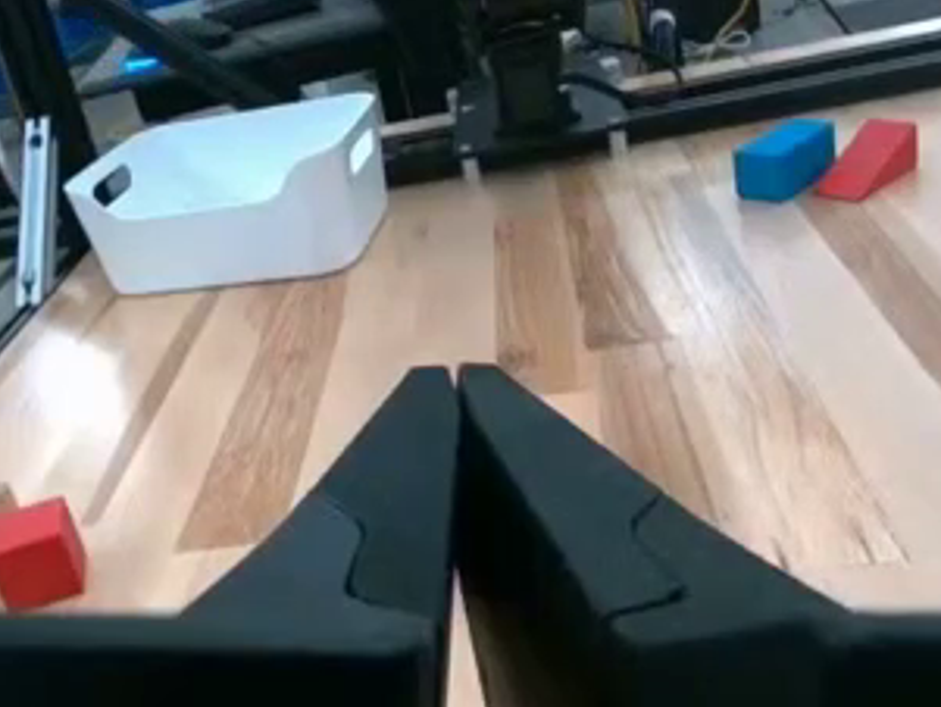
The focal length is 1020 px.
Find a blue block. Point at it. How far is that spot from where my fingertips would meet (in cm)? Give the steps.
Where the fingertips would meet: at (456, 412), depth ≈ 10.9 cm
Blue block: at (786, 157), depth ≈ 57.9 cm
Ahead = object depth - fingertip depth = 57.9 - 10.9 = 47.0 cm
Right of the fingertips ≈ 23.4 cm
Down from the fingertips ≈ -6.5 cm
Distance = √(ahead² + right² + down²) = √(47.0² + 23.4² + (-6.5)²) = 52.9 cm
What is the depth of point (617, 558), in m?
0.065
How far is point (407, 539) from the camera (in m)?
0.068
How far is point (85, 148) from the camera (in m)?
0.795
